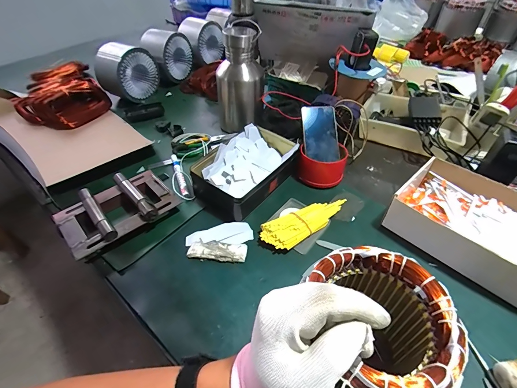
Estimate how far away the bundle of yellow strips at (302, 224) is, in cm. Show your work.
Opposite edges: (260, 239), (346, 200)
True span: about 18.2 cm
Span in the image = sqrt((346 - 260)^2 + (239 - 200)^2) = 94 px
Focal length: about 280 px
Distance from the camera = focal length * true span / span in the image = 280 * 18.2 / 94 = 54.2 cm
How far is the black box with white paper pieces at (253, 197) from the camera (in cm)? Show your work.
Opposite edges: (204, 205), (279, 135)
True span: about 22.5 cm
Span in the image = sqrt((279 - 204)^2 + (205 - 135)^2) = 103 px
Distance from the camera = focal length * true span / span in the image = 280 * 22.5 / 103 = 61.2 cm
